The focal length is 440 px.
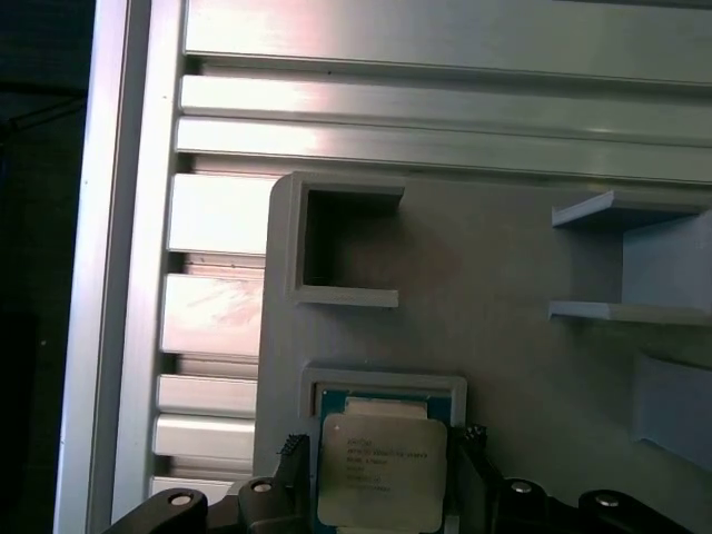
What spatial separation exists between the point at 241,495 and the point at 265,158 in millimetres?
124

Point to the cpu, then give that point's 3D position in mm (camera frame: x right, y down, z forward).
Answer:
(381, 468), at (9, 66, 148)

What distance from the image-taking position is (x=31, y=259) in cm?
101.7

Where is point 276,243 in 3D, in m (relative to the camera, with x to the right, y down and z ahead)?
(-0.030, -0.011, 0.169)

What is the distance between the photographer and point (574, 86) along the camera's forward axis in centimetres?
17.6

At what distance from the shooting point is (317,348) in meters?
0.166

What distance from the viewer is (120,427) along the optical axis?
0.172m

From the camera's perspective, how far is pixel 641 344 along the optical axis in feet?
0.540

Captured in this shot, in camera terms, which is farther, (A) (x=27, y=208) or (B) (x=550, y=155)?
(A) (x=27, y=208)

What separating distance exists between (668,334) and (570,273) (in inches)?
1.73

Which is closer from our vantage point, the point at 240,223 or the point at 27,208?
the point at 240,223

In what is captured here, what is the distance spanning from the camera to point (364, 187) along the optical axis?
0.129 metres

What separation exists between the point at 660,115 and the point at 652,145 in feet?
0.041

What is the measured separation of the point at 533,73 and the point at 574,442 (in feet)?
0.472

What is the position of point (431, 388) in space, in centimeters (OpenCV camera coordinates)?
(2.7, 4.0, 15.3)

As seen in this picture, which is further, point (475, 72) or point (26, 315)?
point (26, 315)

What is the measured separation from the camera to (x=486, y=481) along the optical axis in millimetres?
119

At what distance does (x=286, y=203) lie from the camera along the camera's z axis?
16.8 centimetres
